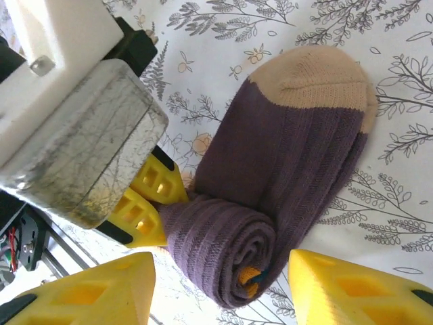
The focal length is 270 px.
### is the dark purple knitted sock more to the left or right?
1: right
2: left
1: right

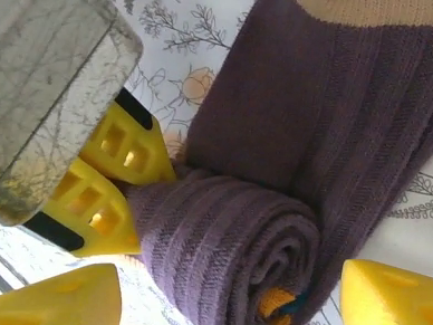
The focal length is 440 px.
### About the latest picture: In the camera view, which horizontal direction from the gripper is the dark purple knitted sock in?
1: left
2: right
2: right

